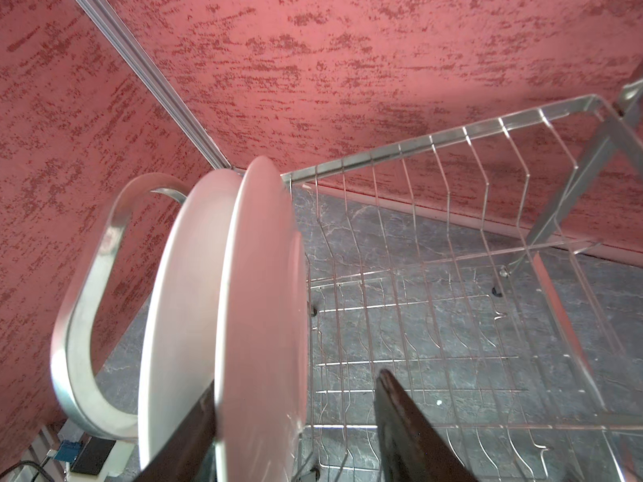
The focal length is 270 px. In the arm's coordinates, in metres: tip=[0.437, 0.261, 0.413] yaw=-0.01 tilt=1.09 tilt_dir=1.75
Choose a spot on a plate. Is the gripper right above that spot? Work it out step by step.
Plate: pixel (180, 333)
Going straight down, the gripper lands at: (390, 424)
Gap right in the image: about -0.034 m
Gap up in the image: about 0.014 m
Image right, in the arm's axes = (cos(yaw), sin(yaw)) = (cos(-0.01), sin(-0.01)) = (1.000, -0.010)
Image up, in the arm's axes = (-sin(yaw), cos(yaw)) = (0.010, 1.000)
Move = gap right * image right + gap up * image up = -0.034 * (1.000, -0.010) + 0.014 * (0.010, 1.000) = (-0.034, 0.014) m
Goal = tip + move = (0.437, 0.261) + (-0.034, 0.014) = (0.403, 0.275) m
Length of the move = sqrt((-0.034)^2 + 0.014^2) = 0.037 m
Lined up (within 0.02 m)? 0.037 >= 0.02, so no
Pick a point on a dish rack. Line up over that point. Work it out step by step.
Dish rack: pixel (437, 300)
Going straight down, the gripper lands at: (390, 424)
Gap right in the image: about 0.105 m
Gap up in the image: about 0.164 m
Image right, in the arm's axes = (cos(yaw), sin(yaw)) = (cos(-0.01), sin(-0.01)) = (1.000, -0.010)
Image up, in the arm's axes = (-sin(yaw), cos(yaw)) = (0.010, 1.000)
Move = gap right * image right + gap up * image up = 0.105 * (1.000, -0.010) + 0.164 * (0.010, 1.000) = (0.107, 0.163) m
Goal = tip + move = (0.437, 0.261) + (0.107, 0.163) = (0.544, 0.424) m
Length of the move = sqrt(0.107^2 + 0.163^2) = 0.195 m
Lined up to begin with (within 0.02 m)? 0.195 >= 0.02, so no
